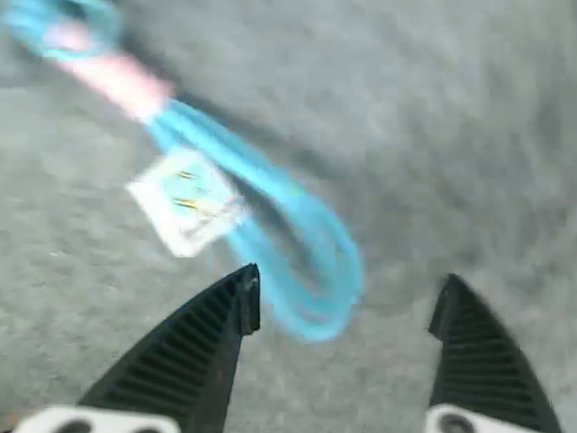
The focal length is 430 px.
**I'm trying to figure out if point (104, 75) or point (424, 246) is closer to the camera. Which?
[a] point (104, 75) [b] point (424, 246)**
a

**Estimate how far point (132, 112) lies from point (350, 101) in the physical scene.
[a] 6.3 inches [b] 2.9 inches [c] 1.4 inches**
b

**What's the camera's distance to point (268, 78)?
[a] 12.3 inches [b] 5.8 inches**
b

